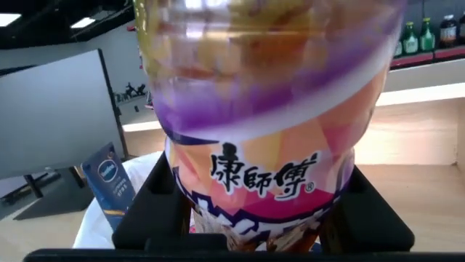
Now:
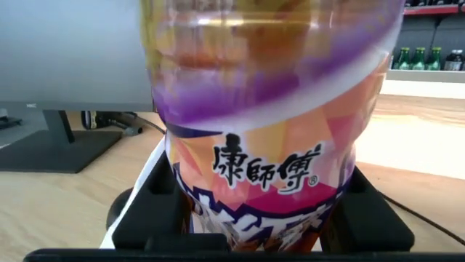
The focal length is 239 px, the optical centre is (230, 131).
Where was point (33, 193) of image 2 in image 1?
[52, 229]
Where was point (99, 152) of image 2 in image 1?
hidden
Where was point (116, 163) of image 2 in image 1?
hidden
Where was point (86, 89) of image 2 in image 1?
[77, 149]
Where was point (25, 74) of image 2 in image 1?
[39, 146]
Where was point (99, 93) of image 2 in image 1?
[86, 150]
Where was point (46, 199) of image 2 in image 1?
[59, 233]
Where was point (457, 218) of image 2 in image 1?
hidden
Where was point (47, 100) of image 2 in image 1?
[56, 161]
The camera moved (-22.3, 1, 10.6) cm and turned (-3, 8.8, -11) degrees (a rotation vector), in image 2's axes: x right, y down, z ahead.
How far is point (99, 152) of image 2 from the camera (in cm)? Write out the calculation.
In image 1: hidden, so can't triangulate
Estimated depth ≈ 55.3 cm
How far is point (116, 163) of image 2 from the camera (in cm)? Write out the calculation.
In image 1: hidden, so can't triangulate
Estimated depth ≈ 52.2 cm
